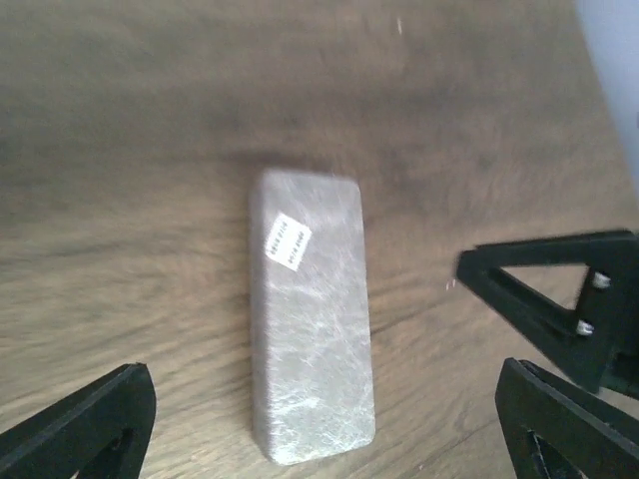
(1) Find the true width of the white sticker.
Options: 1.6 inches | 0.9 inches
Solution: 0.9 inches
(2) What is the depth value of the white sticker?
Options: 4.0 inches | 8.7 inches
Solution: 8.7 inches
